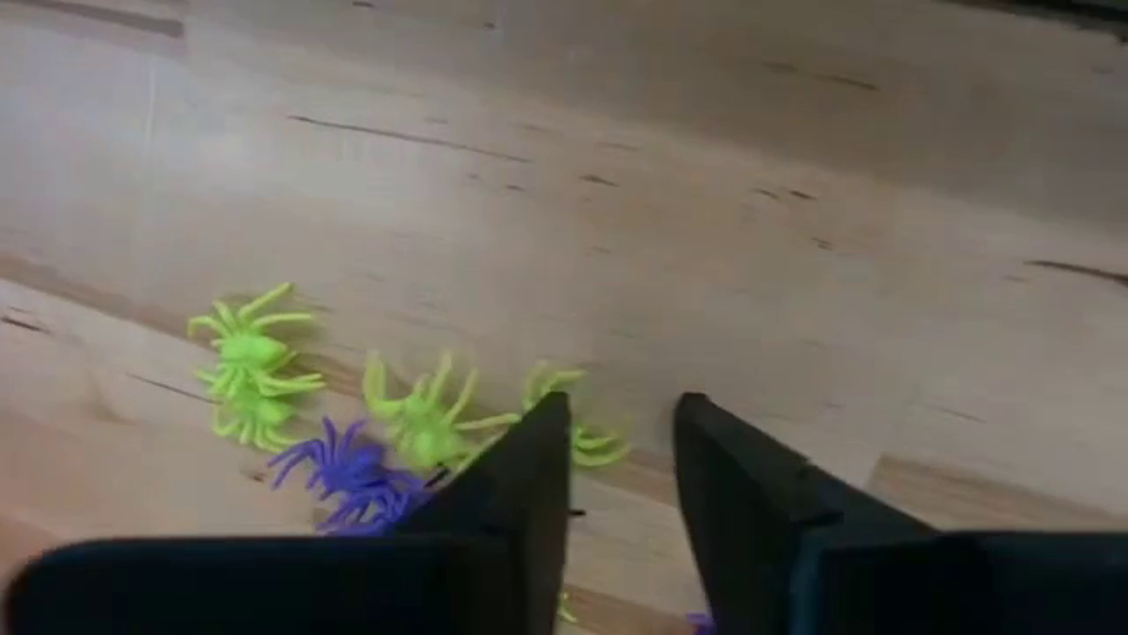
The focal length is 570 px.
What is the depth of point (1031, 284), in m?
0.083
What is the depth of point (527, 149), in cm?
9.5
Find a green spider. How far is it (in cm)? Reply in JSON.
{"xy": [256, 355], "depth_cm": 12.3}
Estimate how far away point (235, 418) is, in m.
0.134
